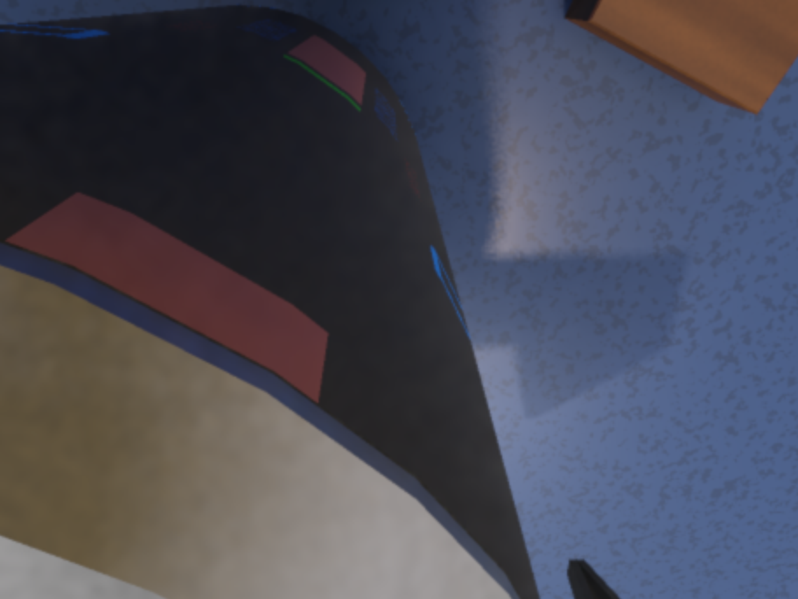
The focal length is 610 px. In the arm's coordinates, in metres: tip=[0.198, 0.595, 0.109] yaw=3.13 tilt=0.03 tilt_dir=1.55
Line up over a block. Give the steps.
Block: pixel (713, 18)
Where the gripper would land: (392, 448)
Offset right in the picture: about 0.056 m
Offset up in the picture: about 0.102 m
Picture right, in the arm's axes = (cos(yaw), sin(yaw)) = (cos(3.13), sin(3.13)) = (-1.000, 0.012)
Picture up, in the arm's axes = (-sin(yaw), cos(yaw)) = (-0.012, -1.000)
Move = offset right * picture right + offset up * picture up = 0.056 * (-1.000, 0.012) + 0.102 * (-0.012, -1.000) = (-0.057, -0.101) m
Goal = tip + move = (0.198, 0.595) + (-0.057, -0.101) = (0.141, 0.494) m
Distance to move = sqrt((-0.057)^2 + (-0.101)^2) = 0.116 m
Already lined up (within 0.02 m)? 0.116 >= 0.02, so no
